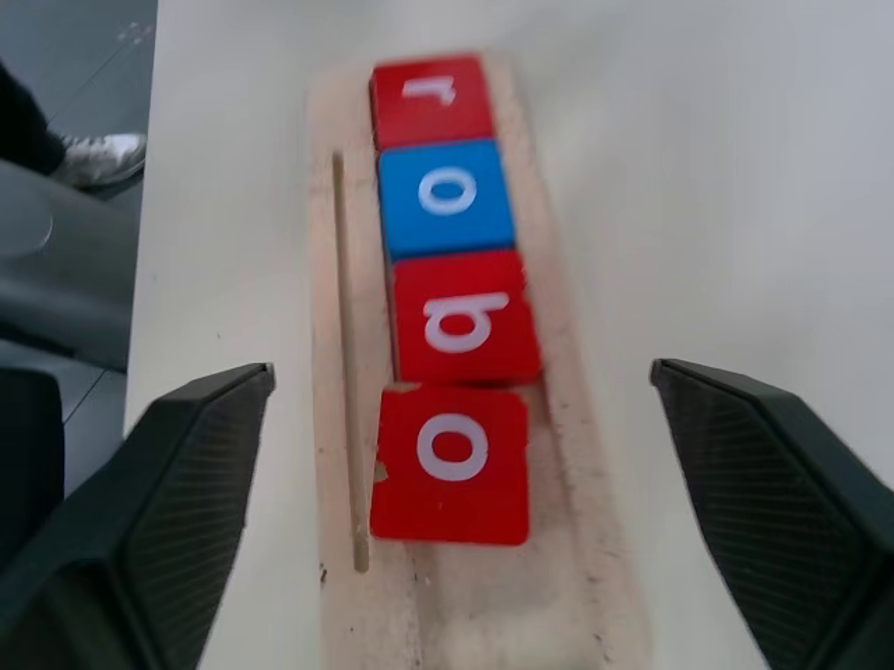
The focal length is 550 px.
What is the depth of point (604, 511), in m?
0.11
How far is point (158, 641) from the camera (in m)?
0.06
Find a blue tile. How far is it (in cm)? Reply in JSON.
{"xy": [444, 198], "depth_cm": 13.6}
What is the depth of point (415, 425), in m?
0.11
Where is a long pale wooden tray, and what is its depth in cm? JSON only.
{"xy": [551, 603], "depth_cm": 10.5}
